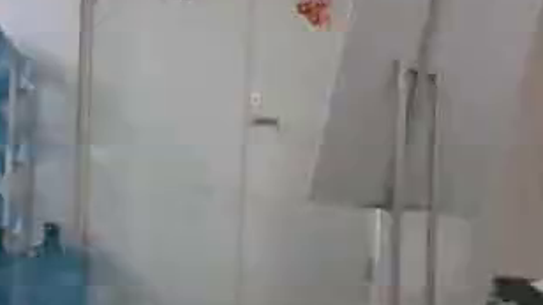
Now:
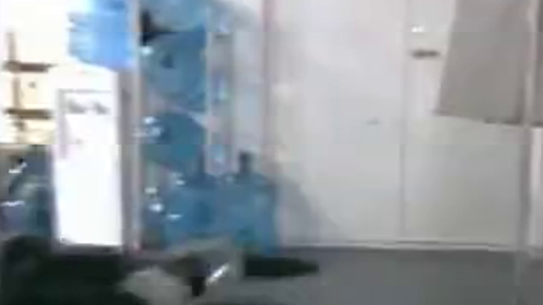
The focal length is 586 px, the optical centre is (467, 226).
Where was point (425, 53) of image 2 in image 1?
[264, 121]
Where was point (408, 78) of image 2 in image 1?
[247, 146]
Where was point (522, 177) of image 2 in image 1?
[393, 260]
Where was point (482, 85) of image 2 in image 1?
[353, 173]
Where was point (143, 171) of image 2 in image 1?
out of view
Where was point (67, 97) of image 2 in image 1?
out of view
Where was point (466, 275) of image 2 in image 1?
out of view
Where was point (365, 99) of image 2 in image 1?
[198, 166]
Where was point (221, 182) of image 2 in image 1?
[19, 259]
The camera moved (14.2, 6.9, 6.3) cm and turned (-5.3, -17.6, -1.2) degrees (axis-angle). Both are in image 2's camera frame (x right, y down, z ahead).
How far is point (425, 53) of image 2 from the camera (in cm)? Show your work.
In image 1: (264, 121)
Lens distortion: small
Without the rotation = (264, 121) rotated by (5.3, 17.6, 1.2) degrees = (452, 69)
Parallax in x = 452 - 425 = 27 px
Pixels from centre = 452 - 467 = -15 px
Depth = (focal length · move right - pixels from centre · move ahead) / parallax = (586 · 14.2 - (-15) · 6.3) / 27 = (8321.2 - (-94.5)) / 27 = 8415.7 / 27 = 311.7 cm
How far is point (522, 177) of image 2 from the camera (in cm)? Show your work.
In image 1: (393, 260)
Lens distortion: small
Without the rotation = (393, 260) rotated by (5.3, 17.6, 1.2) degrees = (575, 206)
Parallax in x = 575 - 522 = 53 px
Pixels from centre = 575 - 467 = 108 px
Depth = (focal length · move right - pixels from centre · move ahead) / parallax = (586 · 14.2 - 108 · 6.3) / 53 = (8321.2 - 680.4) / 53 = 7640.8 / 53 = 144.2 cm
